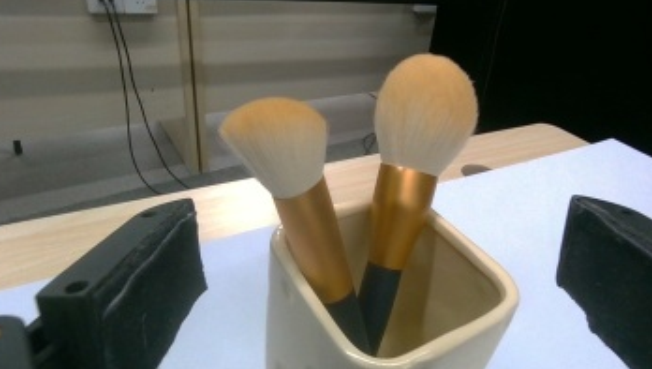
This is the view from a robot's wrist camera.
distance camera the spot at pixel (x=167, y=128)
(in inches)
62.1 inches

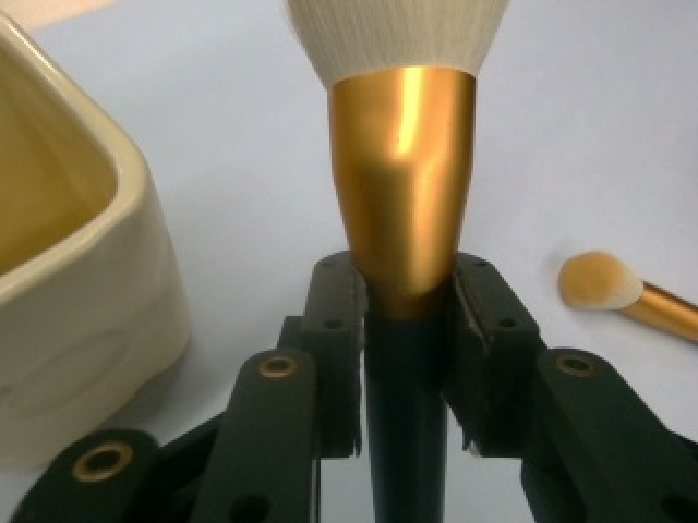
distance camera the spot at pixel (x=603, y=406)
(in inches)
2.2 inches

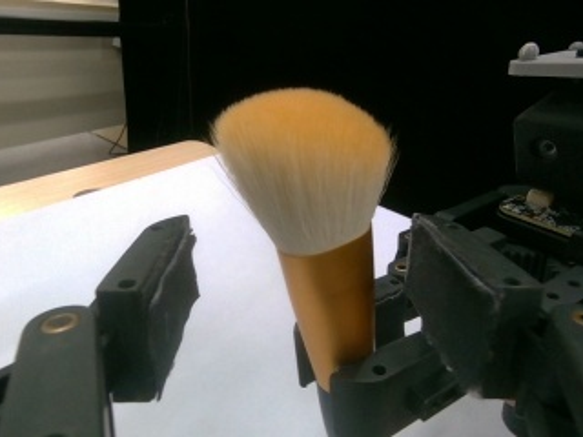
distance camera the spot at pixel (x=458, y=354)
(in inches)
3.2 inches

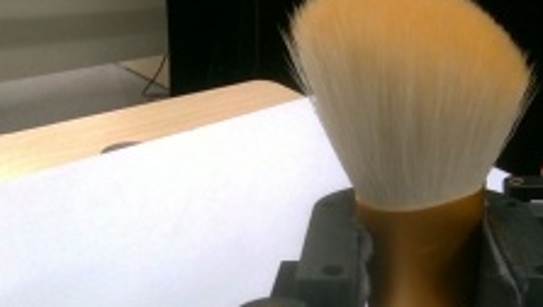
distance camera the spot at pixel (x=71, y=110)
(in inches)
75.1 inches

